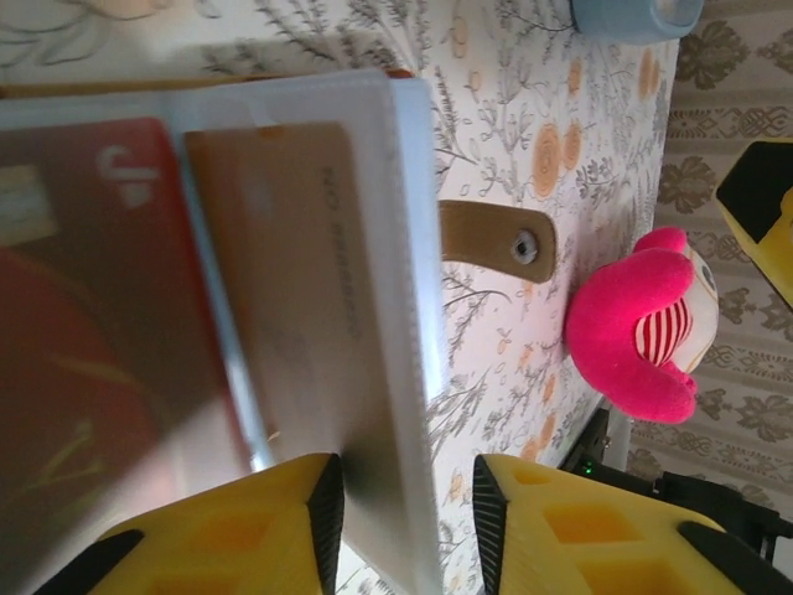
gripper-frame vertical shift to the light blue round box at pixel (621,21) (inches; use signs: + is down):
-3.6
forward gap from the jaw tips along the approach axis to the light blue round box (inches):
8.1
left or right from the jaws to the light blue round box:
right
